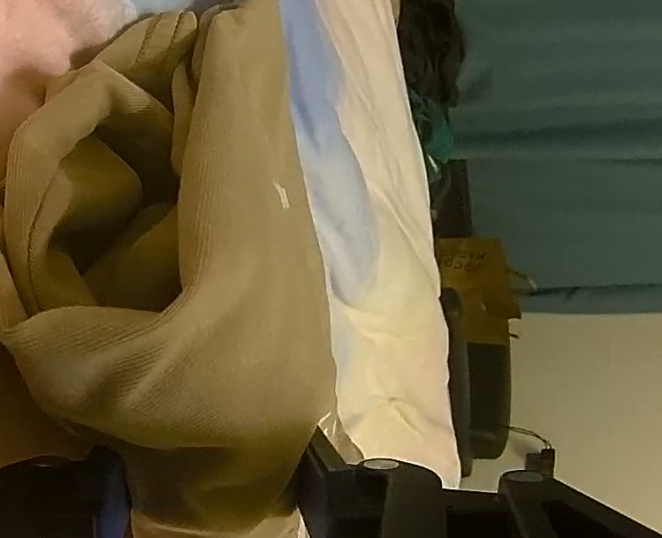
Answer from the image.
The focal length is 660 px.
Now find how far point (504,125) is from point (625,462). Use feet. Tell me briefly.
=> The straight-line distance between point (625,462) and point (504,125) is 3.4 ft.
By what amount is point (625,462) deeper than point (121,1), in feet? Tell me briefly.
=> Along the optical axis, point (625,462) is offset behind point (121,1) by 5.2 ft.
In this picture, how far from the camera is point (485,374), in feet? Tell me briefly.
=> The depth of point (485,374) is 6.2 ft.
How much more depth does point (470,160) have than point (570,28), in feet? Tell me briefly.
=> The depth gap between point (570,28) and the farther point (470,160) is 1.1 ft.
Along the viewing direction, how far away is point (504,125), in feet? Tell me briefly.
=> Relative to the camera, point (504,125) sits at a depth of 5.8 ft.
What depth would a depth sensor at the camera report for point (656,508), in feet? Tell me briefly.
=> The range from the camera to point (656,508) is 5.3 ft.
